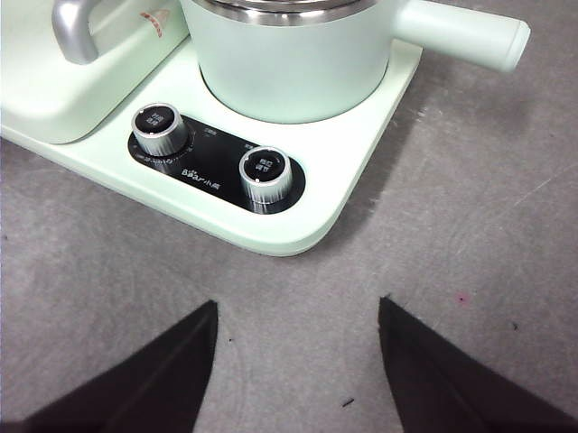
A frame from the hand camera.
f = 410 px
How far left/right must the TCP travel to sit in line with the pot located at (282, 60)?
=> Left: 0.9cm.
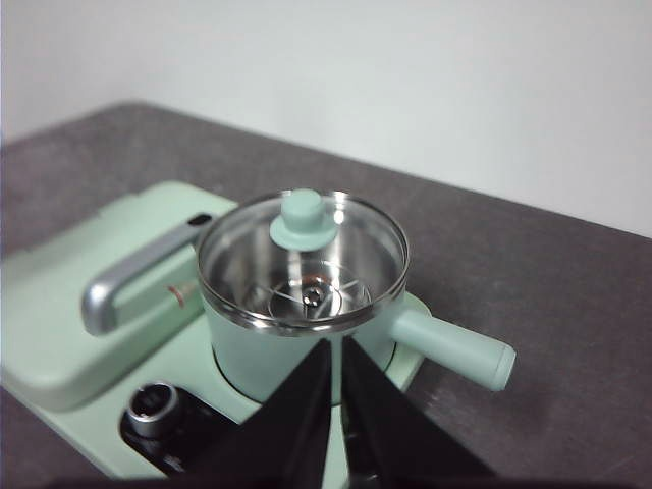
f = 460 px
How far left/right must the TCP travel to sit in line with the lid?
=> Left: 3.1cm.
